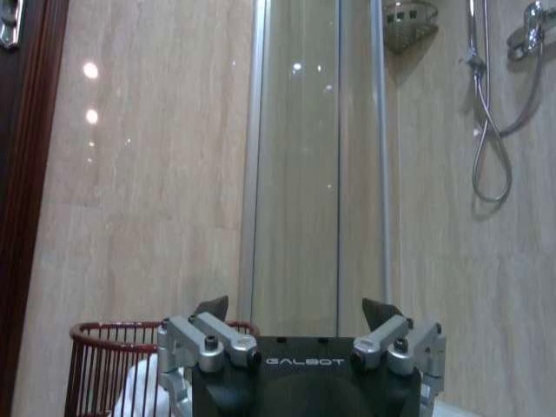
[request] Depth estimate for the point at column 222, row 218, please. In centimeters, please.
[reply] 88.9 centimeters or so.
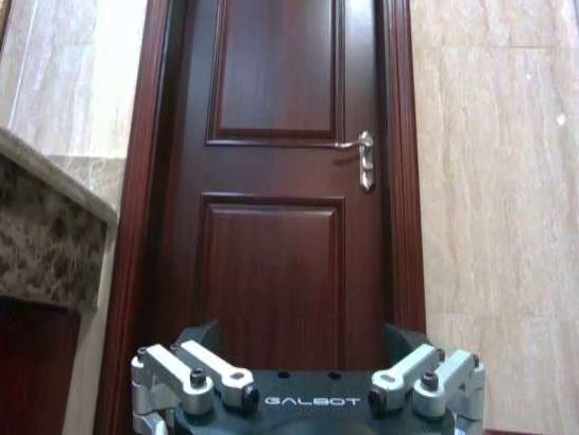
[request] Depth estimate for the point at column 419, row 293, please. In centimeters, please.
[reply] 88.5 centimeters or so.
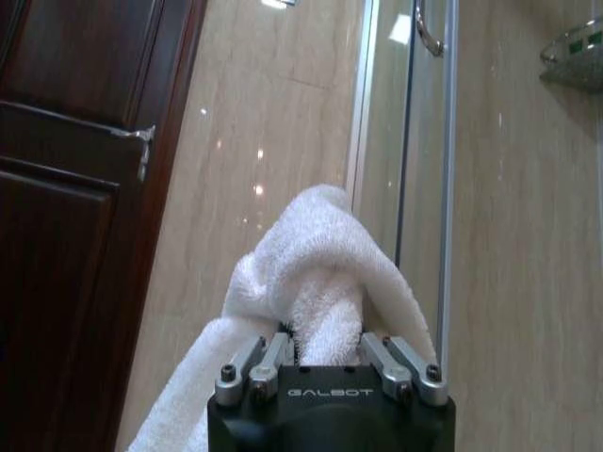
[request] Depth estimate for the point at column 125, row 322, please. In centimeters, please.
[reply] 78.4 centimeters or so.
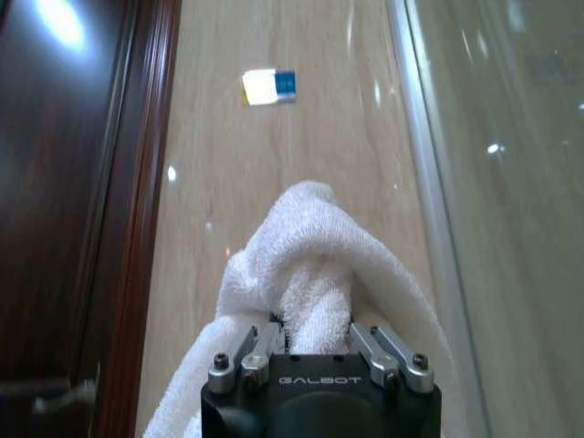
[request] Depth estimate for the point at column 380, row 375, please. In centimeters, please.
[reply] 12.0 centimeters or so.
